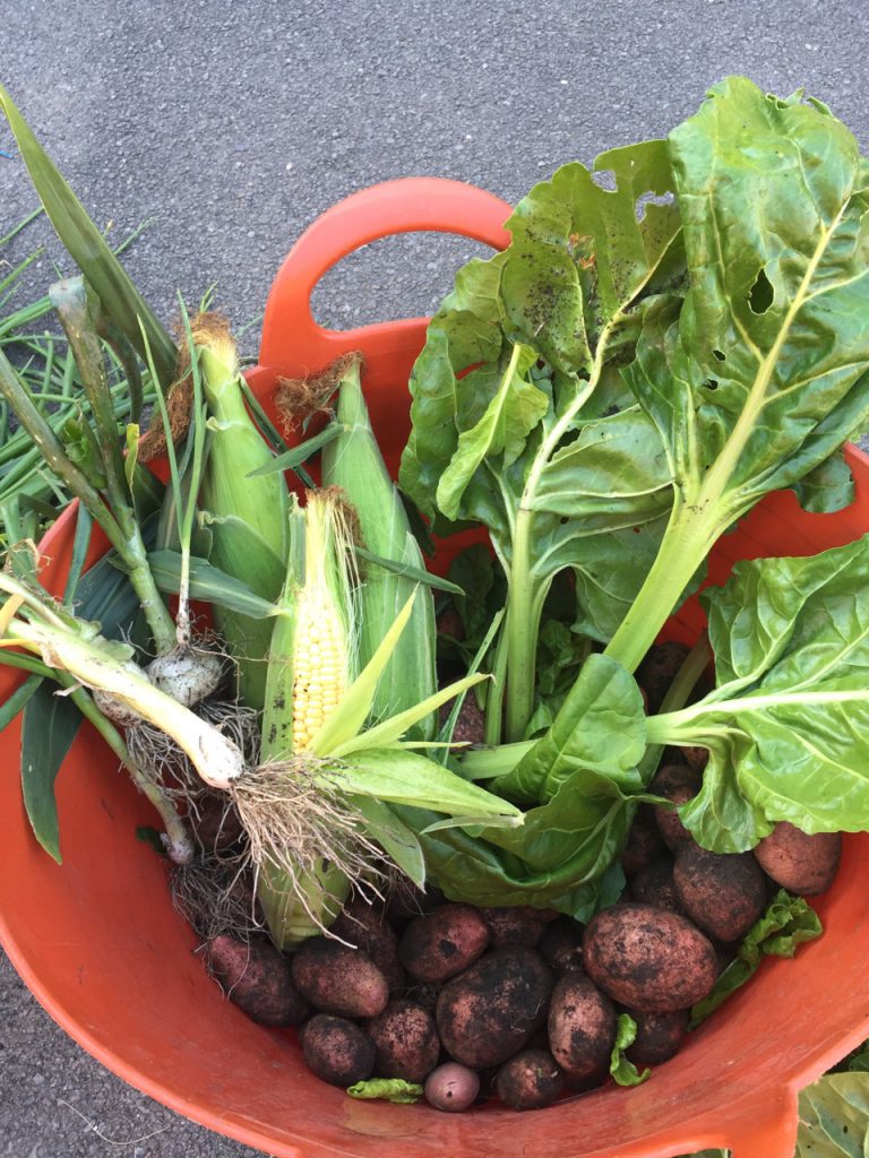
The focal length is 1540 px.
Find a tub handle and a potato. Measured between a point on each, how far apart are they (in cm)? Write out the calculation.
Tub handle: pixel (356, 233), depth ≈ 79.0 cm
Potato: pixel (648, 958), depth ≈ 77.3 cm
Difference in the image plane ≈ 39.6 cm
Depth difference = 79.0 − 77.3 = 1.7 cm
Distance = √(difference in the image plane² + depth difference²) = √(39.6² + 1.7²) = 39.6 cm
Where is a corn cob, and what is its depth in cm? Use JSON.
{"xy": [307, 694], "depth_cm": 78.4}
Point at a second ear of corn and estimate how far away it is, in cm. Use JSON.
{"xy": [386, 543], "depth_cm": 84.8}
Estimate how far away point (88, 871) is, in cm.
79.5
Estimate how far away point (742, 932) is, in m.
0.810
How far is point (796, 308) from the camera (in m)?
0.723
